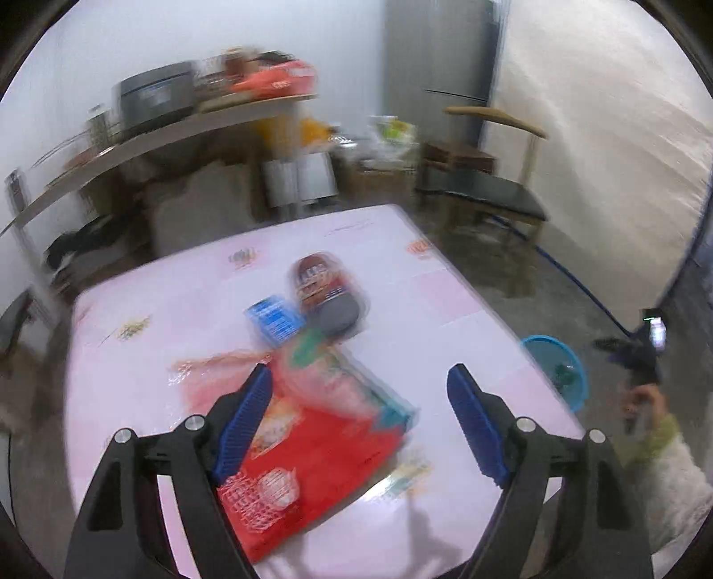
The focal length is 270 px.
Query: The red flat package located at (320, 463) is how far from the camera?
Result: Close to 7.4 in.
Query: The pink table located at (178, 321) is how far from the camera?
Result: Close to 13.3 in.
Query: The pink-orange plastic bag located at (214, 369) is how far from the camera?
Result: Close to 11.3 in.
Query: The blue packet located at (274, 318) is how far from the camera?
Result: Close to 11.3 in.
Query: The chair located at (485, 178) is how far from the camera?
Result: Close to 38.9 in.
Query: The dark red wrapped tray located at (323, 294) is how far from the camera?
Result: Close to 11.6 in.
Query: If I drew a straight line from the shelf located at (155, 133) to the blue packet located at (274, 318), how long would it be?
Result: approx 26.1 in
